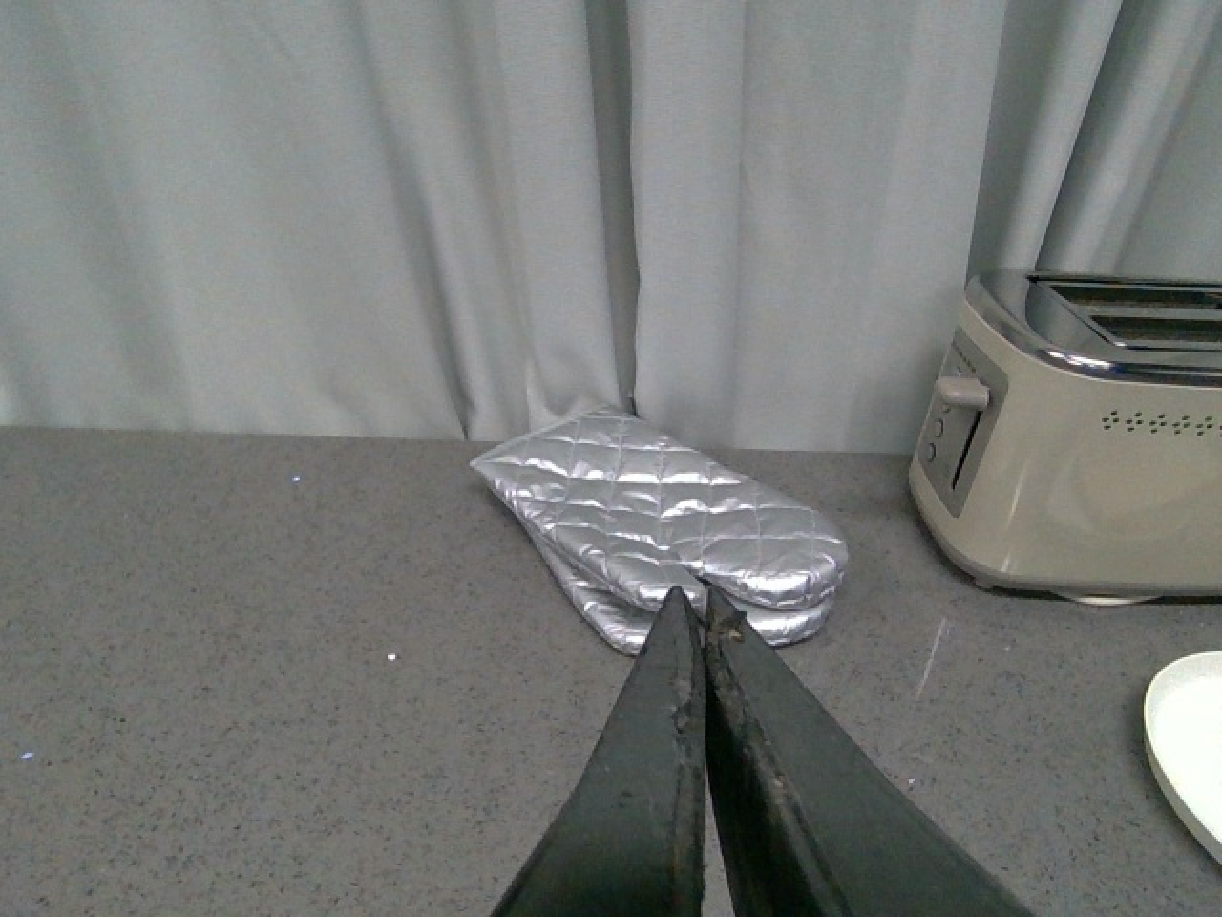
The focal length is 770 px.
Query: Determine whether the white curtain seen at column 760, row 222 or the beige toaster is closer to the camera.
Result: beige toaster
